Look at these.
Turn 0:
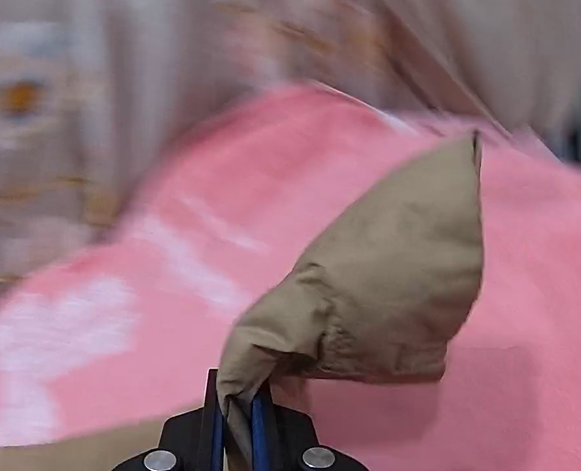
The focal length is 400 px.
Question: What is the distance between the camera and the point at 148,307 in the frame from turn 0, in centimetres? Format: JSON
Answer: {"answer_cm": 42.3}

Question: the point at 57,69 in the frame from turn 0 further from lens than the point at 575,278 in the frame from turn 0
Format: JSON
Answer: {"answer": true}

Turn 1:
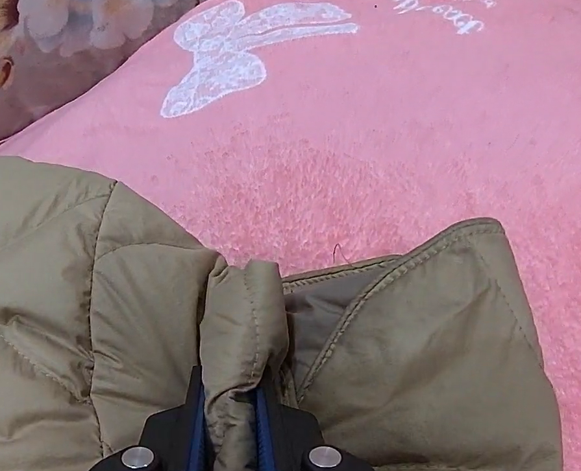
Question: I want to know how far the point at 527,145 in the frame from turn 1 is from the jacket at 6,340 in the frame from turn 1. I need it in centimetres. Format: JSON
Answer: {"answer_cm": 24.9}

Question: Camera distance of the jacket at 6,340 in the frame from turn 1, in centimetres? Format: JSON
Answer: {"answer_cm": 9.3}

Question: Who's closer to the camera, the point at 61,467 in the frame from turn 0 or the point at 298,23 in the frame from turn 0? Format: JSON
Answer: {"answer": "point at 61,467 in the frame from turn 0"}

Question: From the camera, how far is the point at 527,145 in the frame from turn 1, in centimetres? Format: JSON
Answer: {"answer_cm": 19.0}

